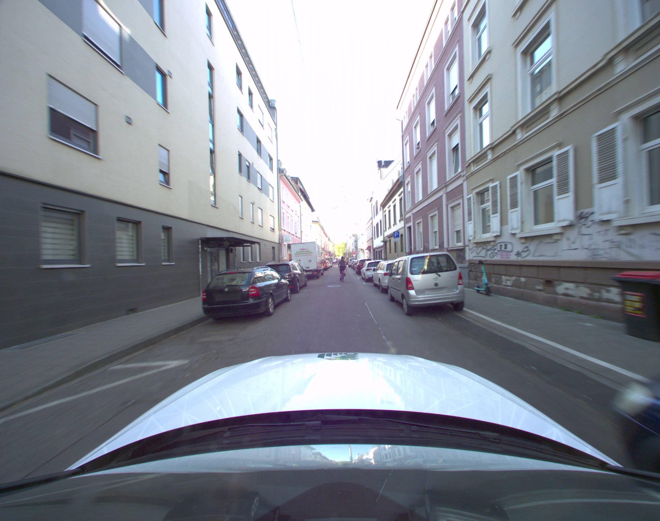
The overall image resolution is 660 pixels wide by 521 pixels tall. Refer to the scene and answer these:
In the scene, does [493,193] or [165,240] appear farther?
[165,240]

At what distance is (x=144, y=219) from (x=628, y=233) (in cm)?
1229

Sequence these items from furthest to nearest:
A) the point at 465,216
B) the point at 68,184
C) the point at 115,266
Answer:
the point at 465,216 > the point at 115,266 > the point at 68,184

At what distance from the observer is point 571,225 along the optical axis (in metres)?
5.87

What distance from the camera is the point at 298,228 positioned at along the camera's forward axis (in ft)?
125

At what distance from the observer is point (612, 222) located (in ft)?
16.0

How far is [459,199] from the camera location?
11353 mm

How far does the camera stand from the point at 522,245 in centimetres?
750

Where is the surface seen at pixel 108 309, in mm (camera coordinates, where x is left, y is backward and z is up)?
(6153, -6721, -1371)

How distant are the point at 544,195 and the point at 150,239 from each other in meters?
12.5

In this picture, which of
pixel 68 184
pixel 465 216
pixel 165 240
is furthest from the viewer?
pixel 465 216

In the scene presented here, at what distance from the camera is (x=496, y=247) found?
28.4 feet

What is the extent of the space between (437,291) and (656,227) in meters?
3.89

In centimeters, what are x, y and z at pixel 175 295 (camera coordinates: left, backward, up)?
(607, -939, -137)

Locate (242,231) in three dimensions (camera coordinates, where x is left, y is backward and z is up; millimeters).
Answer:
(6030, -16198, 1754)

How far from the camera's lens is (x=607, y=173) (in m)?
4.94

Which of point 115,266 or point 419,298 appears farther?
point 115,266

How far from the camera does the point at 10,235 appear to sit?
186 inches

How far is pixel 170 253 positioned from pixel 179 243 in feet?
1.99

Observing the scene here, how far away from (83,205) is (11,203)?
54.5 inches

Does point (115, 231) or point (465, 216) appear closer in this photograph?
point (115, 231)

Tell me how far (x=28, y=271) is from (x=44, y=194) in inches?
65.7

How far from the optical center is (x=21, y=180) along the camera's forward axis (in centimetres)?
494
